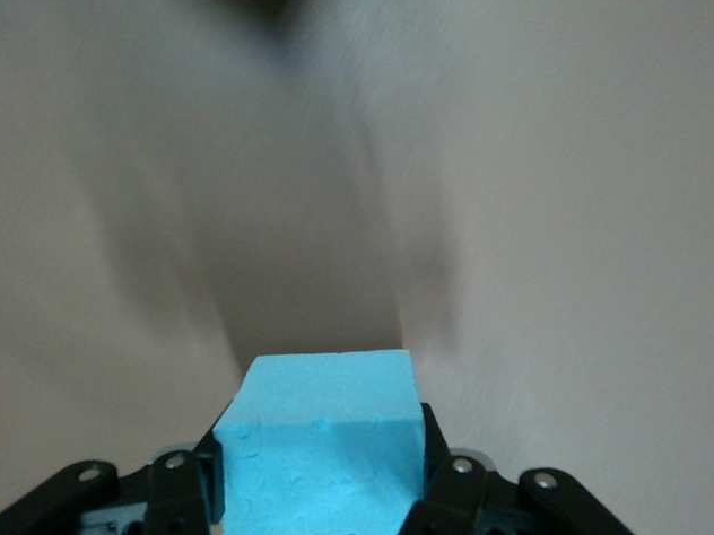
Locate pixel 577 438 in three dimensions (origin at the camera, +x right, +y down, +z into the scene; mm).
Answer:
(94, 73, 184)

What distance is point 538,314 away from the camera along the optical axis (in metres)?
0.177

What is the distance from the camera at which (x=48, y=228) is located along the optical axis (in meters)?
0.183

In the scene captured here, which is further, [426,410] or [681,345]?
[681,345]

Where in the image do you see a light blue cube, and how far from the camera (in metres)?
[321, 440], 0.118 metres

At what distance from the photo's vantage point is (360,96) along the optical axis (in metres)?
0.169

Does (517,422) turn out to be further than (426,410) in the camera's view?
Yes

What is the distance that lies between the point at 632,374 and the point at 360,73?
0.164 m

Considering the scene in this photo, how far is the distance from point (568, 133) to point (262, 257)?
0.130 meters

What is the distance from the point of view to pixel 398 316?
180 mm

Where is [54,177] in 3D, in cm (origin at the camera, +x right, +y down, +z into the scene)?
(-12.5, -3.7, 18.0)

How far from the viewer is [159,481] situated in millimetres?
105

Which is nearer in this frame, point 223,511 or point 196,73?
point 223,511

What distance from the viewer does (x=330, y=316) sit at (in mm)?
182

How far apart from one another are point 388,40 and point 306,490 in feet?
0.515

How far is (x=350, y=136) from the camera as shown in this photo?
17.1cm

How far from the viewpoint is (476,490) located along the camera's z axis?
0.103m

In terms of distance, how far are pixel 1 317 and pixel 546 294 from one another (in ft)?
0.761
